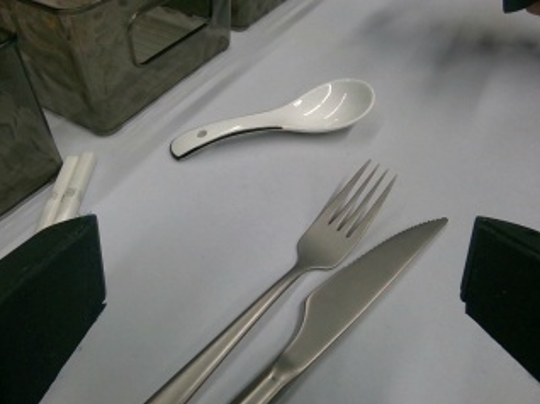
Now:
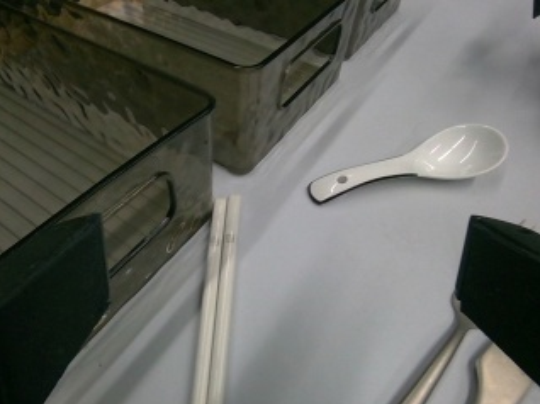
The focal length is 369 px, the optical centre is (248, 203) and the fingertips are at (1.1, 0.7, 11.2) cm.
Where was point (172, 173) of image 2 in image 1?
out of view
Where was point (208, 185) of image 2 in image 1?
[41, 135]
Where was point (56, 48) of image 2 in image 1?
out of view
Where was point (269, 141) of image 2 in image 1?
[134, 101]
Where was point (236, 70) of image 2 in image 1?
[55, 12]
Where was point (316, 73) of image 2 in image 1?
[188, 35]
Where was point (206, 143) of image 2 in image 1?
[13, 80]
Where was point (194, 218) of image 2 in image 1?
[33, 172]
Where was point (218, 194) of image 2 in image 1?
[72, 152]
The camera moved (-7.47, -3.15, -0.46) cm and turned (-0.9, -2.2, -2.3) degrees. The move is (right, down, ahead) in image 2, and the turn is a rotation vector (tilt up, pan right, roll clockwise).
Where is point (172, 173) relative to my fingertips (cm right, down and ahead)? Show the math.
In image 1: out of view, so can't triangulate
Depth ≈ 15.8 cm
Right of the camera = (x - centre x) × depth / focal length = (172 - 248) × 15.8 / 369 = -3.3 cm
Down from the camera = (y - centre y) × depth / focal length = (173 - 203) × 15.8 / 369 = -1.3 cm
From the fingertips = (right, down, depth) - fingertips = (-3.3, -1.3, 15.8) - (1.1, 0.7, 11.2) = (-4.4, -2.0, 4.6) cm
Between the fingers? no
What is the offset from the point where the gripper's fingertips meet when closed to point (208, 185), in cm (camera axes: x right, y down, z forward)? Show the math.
In image 1: (41, 135)
Lens distortion: small
Without the rotation = (41, 135) rotated by (0.9, 2.2, 2.3) degrees = (62, 123)
Parallax in x = 62 - 208 = -146 px
Pixels from centre = 62 - 248 = -186 px
Depth = (focal length × move right - pixels from centre × move ahead) / parallax = (369 × (-7.47) - (-186) × (-0.46)) / (-146) = (-2756.43 - 85.56) / (-146) = -2841.99 / (-146) = 19.5 cm
Right of the camera = (x - centre x) × depth / focal length = (208 - 248) × 19.5 / 369 = -2.1 cm
Down from the camera = (y - centre y) × depth / focal length = (185 - 203) × 19.5 / 369 = -1.0 cm
From the fingertips = (right, down, depth) - fingertips = (-2.1, -1.0, 19.5) - (1.1, 0.7, 11.2) = (-3.2, -1.7, 8.3) cm
Between the fingers? no
